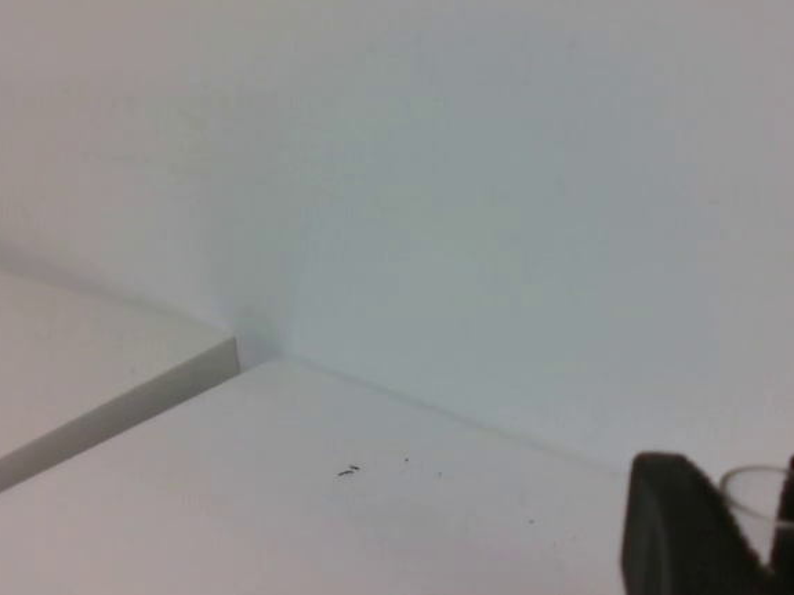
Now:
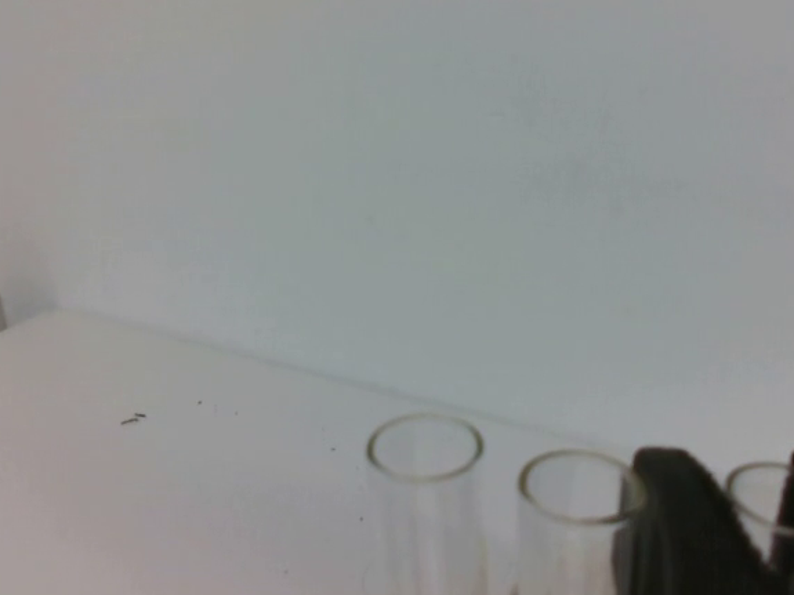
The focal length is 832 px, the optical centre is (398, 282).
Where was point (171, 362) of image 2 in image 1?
[380, 416]
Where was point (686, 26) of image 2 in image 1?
out of view
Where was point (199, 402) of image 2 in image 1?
[405, 459]
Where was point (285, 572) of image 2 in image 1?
out of view
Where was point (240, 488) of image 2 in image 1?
[442, 549]
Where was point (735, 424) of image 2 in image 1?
out of view
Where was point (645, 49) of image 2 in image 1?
out of view
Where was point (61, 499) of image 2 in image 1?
[286, 542]
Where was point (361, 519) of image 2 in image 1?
out of view
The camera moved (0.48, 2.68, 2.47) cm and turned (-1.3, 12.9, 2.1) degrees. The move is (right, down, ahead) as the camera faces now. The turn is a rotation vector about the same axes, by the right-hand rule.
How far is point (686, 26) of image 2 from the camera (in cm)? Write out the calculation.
Same point in image 1: out of view, so can't triangulate
Depth by eye ≈ 29.7 cm
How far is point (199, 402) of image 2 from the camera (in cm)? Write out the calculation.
Same point in image 1: (405, 459)
Lens distortion: small
Corrected for the turn = (405, 459) rotated by (1.3, -12.9, -2.1) degrees = (222, 446)
Shift in y = 446 − 402 = 44 px
Pixels from centre = 446 − 282 = 164 px
Depth = (focal length × move down − pixels from centre × move ahead) / shift = (832 × 2.68 − 164 × 2.47) / 44 = (2229.76 − 405.08) / 44 = 1824.68 / 44 = 41.5 cm
